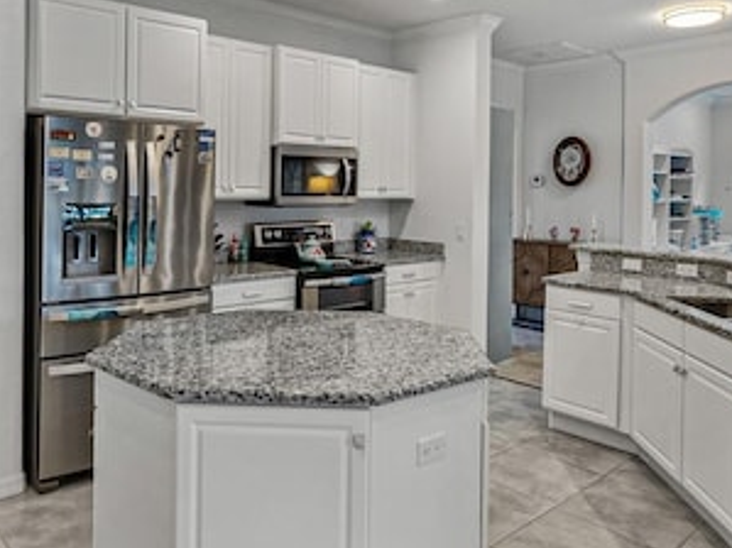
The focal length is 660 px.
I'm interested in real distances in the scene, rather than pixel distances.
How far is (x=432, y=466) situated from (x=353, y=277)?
2.74 m

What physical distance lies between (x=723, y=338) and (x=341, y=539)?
1.88m

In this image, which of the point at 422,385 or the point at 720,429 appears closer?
the point at 422,385

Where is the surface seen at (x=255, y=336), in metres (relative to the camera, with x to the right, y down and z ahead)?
(-0.38, 0.20, 2.27)

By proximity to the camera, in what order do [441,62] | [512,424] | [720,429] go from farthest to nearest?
[441,62]
[512,424]
[720,429]

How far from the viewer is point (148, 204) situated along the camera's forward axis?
3.35 m

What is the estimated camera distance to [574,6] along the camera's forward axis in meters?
4.82

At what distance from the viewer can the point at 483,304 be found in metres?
5.28

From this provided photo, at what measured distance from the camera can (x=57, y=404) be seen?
314 centimetres

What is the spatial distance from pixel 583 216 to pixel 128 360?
19.7 ft

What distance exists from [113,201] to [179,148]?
474 millimetres

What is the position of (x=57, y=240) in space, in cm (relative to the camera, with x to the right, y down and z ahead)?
(-148, -17, 306)

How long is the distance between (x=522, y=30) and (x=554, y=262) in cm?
272

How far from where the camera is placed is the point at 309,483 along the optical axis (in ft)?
5.79

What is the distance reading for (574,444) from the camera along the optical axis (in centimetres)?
403

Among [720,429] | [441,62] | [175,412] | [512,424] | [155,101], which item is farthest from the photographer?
[441,62]

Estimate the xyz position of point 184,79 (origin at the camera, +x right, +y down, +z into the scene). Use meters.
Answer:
(-1.05, -1.13, 3.63)

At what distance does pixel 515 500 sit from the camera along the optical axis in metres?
3.30

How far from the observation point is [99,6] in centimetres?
323

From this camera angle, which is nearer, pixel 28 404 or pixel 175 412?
pixel 175 412

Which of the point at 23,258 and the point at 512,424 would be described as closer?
the point at 23,258

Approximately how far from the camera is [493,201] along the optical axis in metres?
5.56

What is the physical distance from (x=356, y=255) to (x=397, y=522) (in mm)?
3421
